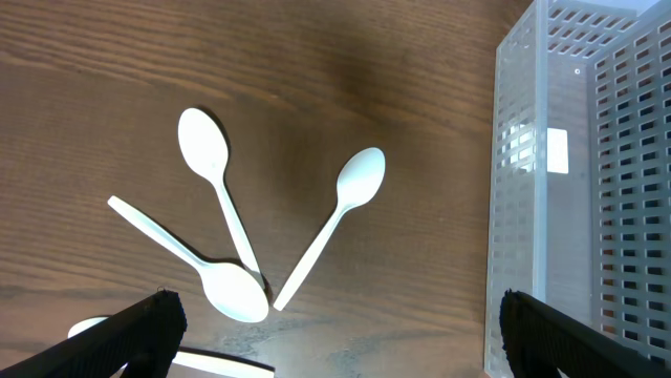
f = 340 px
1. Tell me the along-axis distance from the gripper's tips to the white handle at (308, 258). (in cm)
About 17.2cm along the axis.
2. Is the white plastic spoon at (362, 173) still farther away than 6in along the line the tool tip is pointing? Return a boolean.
true
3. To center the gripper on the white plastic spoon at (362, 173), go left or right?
Going by the photo, right.
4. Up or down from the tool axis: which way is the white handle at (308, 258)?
In the gripper's own frame, pointing straight at the white handle at (308, 258) requires the gripper to move down.
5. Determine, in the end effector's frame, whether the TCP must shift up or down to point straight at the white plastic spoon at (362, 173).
In the tool frame, pointing straight at the white plastic spoon at (362, 173) requires the gripper to move down.
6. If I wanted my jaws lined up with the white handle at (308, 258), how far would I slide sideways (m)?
Roughly 0.025m to the left for the white handle at (308, 258).
